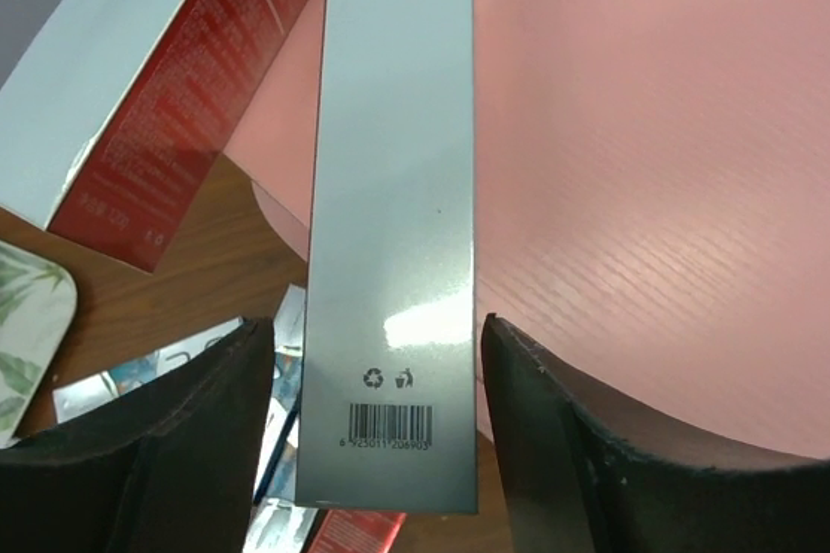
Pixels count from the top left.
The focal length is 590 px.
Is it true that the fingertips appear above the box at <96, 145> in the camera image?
No.
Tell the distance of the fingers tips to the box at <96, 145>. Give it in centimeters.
Approximately 9.2 centimeters.
